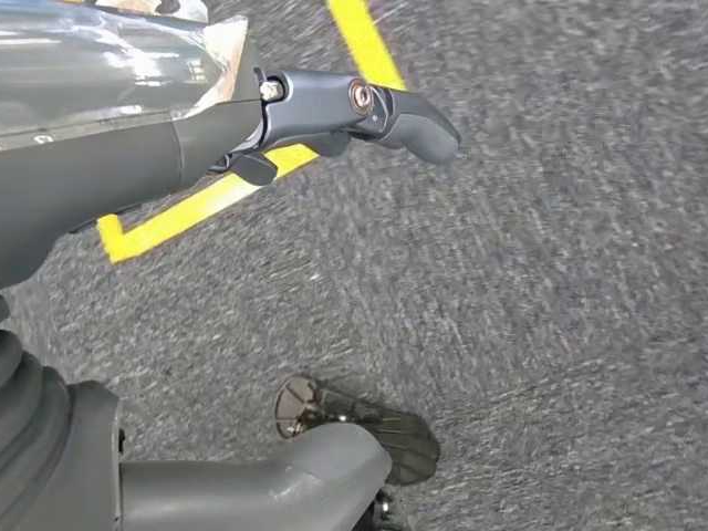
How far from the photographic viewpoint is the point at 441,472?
346 millimetres

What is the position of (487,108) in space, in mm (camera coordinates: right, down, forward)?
(91, -107, 330)

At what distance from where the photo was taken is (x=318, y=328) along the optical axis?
1.194 feet

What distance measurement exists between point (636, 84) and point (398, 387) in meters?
0.255

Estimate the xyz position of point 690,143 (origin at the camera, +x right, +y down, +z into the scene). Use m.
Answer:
(0.210, -0.076, 0.303)

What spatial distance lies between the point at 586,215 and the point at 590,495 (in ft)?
0.618

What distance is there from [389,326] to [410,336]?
1.7cm

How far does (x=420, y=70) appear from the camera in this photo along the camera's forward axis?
1.112 feet

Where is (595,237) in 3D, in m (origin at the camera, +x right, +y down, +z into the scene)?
(0.158, -0.018, 0.318)

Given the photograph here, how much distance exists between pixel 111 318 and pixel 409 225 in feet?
0.877

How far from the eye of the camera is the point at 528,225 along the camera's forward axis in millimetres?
327

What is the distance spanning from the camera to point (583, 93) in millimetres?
316

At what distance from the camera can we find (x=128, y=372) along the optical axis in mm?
404

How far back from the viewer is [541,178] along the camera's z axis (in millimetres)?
324

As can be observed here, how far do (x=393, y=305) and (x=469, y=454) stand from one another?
0.388ft

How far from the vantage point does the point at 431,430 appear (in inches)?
13.66

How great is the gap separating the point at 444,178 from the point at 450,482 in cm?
21.8

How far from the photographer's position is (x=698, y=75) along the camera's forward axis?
11.85 inches
